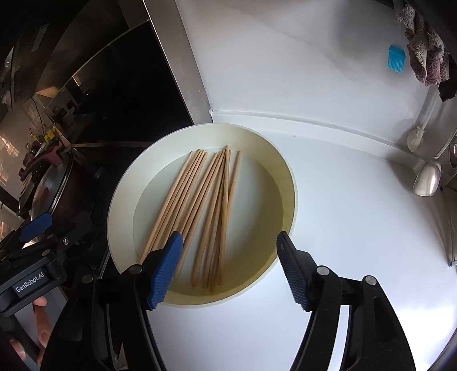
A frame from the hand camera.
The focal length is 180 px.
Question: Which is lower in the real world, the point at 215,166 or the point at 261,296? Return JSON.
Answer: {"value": "point at 261,296"}

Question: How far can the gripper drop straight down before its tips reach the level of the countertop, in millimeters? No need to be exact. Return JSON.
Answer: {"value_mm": 133}

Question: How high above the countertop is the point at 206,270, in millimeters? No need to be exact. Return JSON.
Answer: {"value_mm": 27}

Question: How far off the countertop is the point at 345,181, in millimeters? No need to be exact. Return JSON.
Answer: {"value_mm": 0}

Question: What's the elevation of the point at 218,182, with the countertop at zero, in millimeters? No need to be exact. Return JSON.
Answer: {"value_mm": 31}

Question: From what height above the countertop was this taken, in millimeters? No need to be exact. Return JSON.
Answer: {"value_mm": 261}

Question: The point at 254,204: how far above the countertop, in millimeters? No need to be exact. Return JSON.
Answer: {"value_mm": 26}

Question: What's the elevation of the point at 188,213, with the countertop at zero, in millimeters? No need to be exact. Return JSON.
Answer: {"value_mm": 32}

